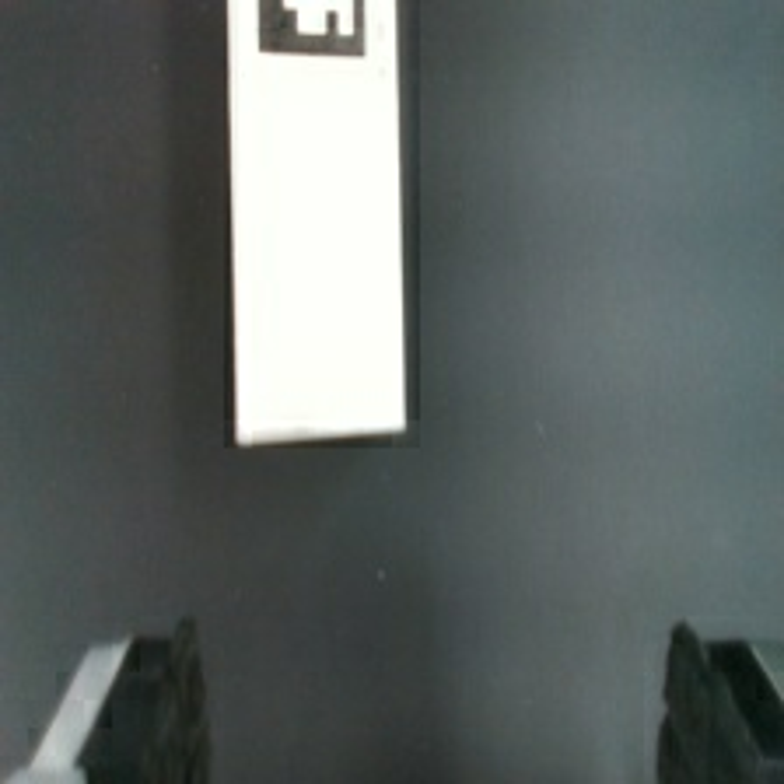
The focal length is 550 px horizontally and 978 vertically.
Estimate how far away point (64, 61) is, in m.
0.123
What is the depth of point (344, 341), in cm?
10.1
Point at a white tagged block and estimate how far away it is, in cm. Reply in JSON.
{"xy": [323, 229], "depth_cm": 10.1}
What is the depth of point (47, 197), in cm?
12.3
